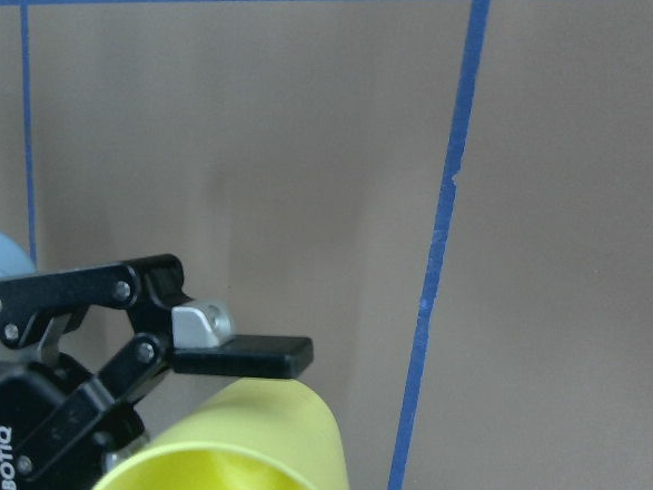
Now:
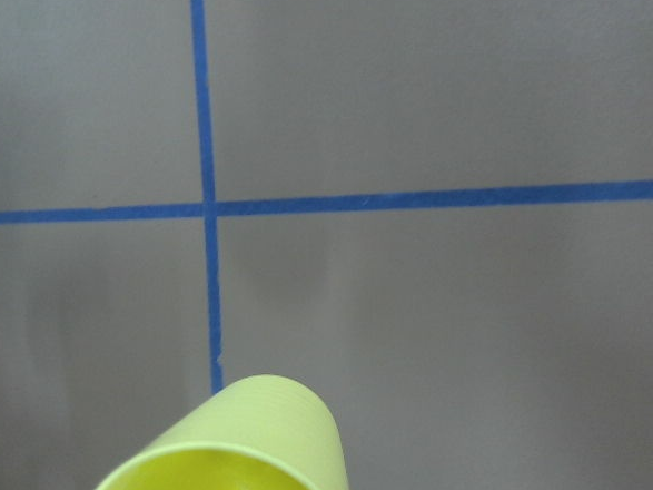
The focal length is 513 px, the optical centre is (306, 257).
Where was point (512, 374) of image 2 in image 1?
out of view
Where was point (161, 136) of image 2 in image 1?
out of view
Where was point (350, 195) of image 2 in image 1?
out of view
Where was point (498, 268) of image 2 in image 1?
out of view
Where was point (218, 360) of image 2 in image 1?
[454, 178]
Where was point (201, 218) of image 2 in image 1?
[468, 0]
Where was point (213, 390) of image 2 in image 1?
[438, 214]
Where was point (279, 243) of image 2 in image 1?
[578, 34]
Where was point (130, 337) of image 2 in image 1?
[342, 144]
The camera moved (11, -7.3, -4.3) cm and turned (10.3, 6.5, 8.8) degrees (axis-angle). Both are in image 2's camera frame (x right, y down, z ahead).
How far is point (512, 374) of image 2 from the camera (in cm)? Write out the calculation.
Same point in image 1: out of view, so can't triangulate
Depth: about 29.4 cm
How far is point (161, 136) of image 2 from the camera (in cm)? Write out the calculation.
Same point in image 1: out of view, so can't triangulate
Depth: about 36.0 cm
